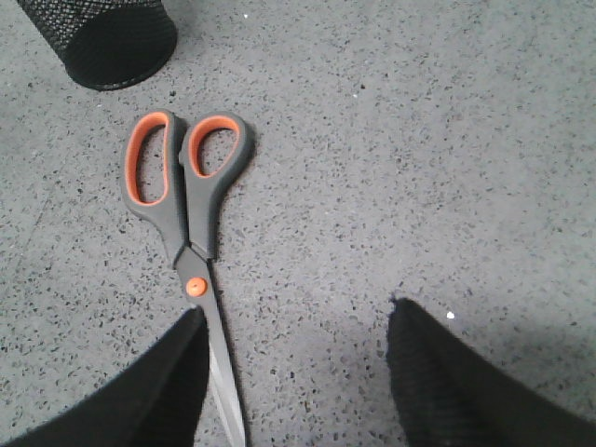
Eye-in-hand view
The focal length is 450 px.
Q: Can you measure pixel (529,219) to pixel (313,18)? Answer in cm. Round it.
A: 20 cm
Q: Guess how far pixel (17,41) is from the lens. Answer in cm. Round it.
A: 36 cm
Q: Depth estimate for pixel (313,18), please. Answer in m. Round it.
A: 0.33 m
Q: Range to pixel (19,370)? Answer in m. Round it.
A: 0.23 m
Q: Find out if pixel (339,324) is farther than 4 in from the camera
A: Yes
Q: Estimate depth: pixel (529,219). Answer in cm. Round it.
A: 23 cm
